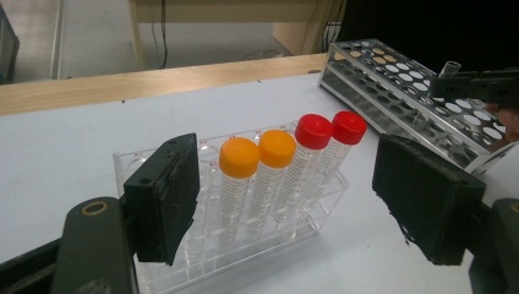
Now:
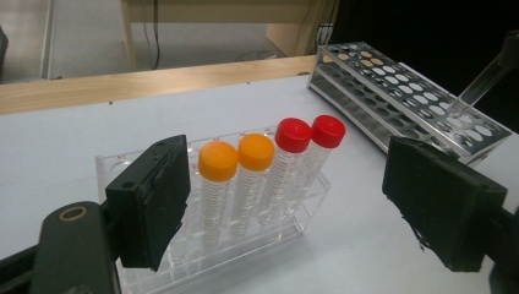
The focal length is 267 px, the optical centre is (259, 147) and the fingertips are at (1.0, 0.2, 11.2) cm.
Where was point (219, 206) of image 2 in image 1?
[238, 203]
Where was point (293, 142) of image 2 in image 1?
[313, 139]
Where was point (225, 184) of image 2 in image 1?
[246, 180]
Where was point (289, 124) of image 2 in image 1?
[309, 120]
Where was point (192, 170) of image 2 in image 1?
[207, 168]
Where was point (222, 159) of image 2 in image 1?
[244, 156]
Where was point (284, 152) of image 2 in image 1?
[304, 148]
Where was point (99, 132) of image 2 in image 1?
[113, 131]
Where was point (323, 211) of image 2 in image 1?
[340, 209]
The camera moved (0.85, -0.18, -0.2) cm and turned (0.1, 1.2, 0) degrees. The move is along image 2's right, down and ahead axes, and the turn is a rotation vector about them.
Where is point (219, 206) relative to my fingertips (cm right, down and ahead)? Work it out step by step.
Match in image 1: (238, 203)
Lens distortion: small
Corrected for the turn = (238, 203) rotated by (-0.1, -1.2, 0) degrees = (232, 204)
Disparity in x = 232 - 219 = 13 px
Pixels from centre = 232 - 259 = -27 px
Depth = (focal length × move right - pixels from centre × move ahead) / disparity = (267 × 0.85 - (-27) × (-0.2)) / 13 = (226.95 - 5.4) / 13 = 221.55 / 13 = 17.0 cm
Right of the camera = (x - centre x) × depth / focal length = (219 - 259) × 17.0 / 267 = -2.5 cm
Down from the camera = (y - centre y) × depth / focal length = (206 - 147) × 17.0 / 267 = 3.8 cm
From the fingertips = (right, down, depth) - fingertips = (-2.5, 3.8, 17.0) - (1.0, 0.2, 11.2) = (-3.5, 3.6, 5.8) cm
If I closed now, would that point be between the fingertips? no
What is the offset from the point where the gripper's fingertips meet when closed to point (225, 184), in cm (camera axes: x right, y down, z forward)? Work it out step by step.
Match in image 1: (246, 180)
Lens distortion: small
Corrected for the turn = (246, 180) rotated by (-0.1, -1.2, 0) degrees = (240, 181)
Disparity in x = 240 - 225 = 15 px
Pixels from centre = 240 - 259 = -19 px
Depth = (focal length × move right - pixels from centre × move ahead) / disparity = (267 × 0.85 - (-19) × (-0.2)) / 15 = (226.95 - 3.8) / 15 = 223.15 / 15 = 14.9 cm
Right of the camera = (x - centre x) × depth / focal length = (225 - 259) × 14.9 / 267 = -1.9 cm
Down from the camera = (y - centre y) × depth / focal length = (184 - 147) × 14.9 / 267 = 2.1 cm
From the fingertips = (right, down, depth) - fingertips = (-1.9, 2.1, 14.9) - (1.0, 0.2, 11.2) = (-2.9, 1.9, 3.7) cm
If I closed now, would that point be between the fingertips? no
